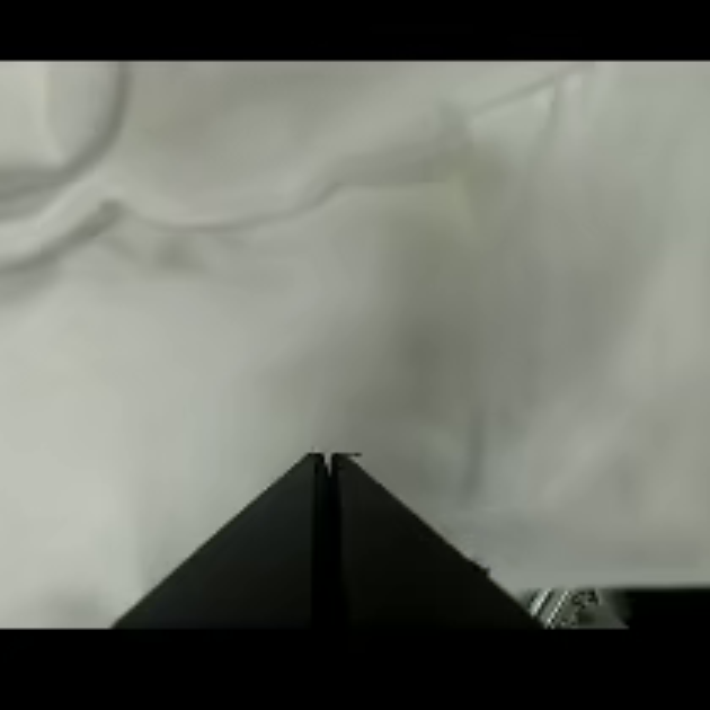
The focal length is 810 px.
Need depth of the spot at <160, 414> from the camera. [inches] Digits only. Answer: 9.6
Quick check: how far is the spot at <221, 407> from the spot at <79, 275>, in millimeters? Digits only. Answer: 66
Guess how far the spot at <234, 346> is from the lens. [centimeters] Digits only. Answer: 26.3
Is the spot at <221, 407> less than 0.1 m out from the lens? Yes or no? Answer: No.
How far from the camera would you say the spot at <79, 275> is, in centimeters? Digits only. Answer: 22.0
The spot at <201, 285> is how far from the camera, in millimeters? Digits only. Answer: 250
